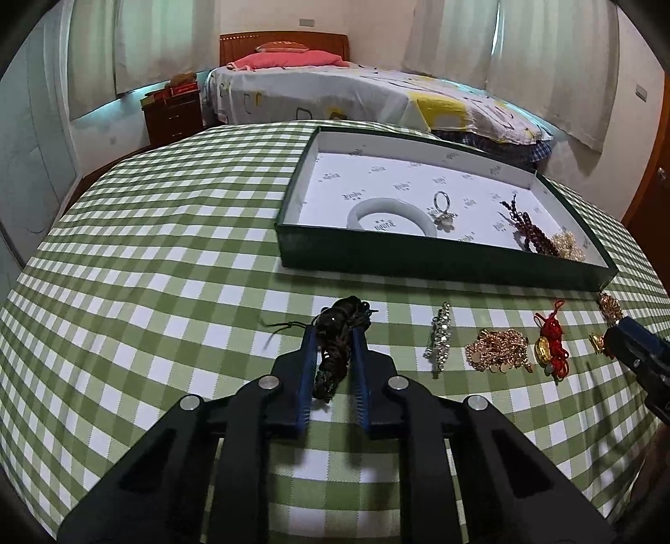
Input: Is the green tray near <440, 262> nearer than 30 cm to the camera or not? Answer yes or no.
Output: Yes.
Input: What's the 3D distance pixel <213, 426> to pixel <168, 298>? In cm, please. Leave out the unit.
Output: 11
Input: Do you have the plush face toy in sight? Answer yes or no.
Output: No.
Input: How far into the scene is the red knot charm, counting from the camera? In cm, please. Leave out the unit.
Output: 12
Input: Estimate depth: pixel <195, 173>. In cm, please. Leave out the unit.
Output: 26
